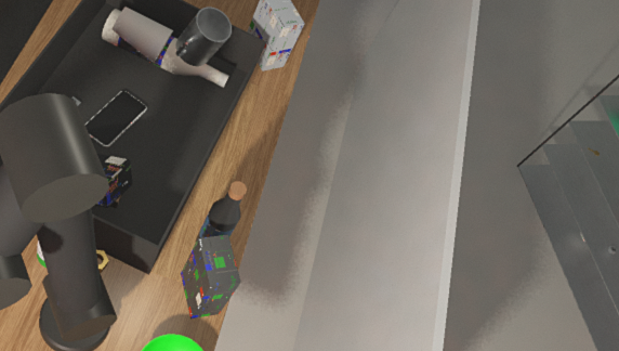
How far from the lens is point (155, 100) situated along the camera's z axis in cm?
160.7

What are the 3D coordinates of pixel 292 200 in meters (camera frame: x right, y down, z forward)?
(-0.060, 0.091, 2.551)

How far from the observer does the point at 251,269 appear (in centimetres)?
235.3

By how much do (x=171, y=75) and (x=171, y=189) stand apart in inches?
12.14

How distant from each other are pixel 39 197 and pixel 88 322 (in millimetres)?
486

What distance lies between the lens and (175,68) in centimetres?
161.8

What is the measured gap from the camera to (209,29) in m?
1.614

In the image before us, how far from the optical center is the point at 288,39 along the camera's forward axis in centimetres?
169.9

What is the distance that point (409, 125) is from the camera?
77.66 inches

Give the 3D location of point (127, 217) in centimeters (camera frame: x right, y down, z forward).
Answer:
(-37.2, 8.5, 143.3)

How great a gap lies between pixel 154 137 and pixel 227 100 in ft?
0.706

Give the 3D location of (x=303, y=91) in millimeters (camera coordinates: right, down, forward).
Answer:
(-24, -332, 2838)

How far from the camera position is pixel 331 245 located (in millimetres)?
2295

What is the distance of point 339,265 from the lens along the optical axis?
6.926 feet

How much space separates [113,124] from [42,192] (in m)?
0.832

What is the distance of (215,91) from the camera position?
1.681 metres

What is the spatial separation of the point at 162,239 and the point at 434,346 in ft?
1.734
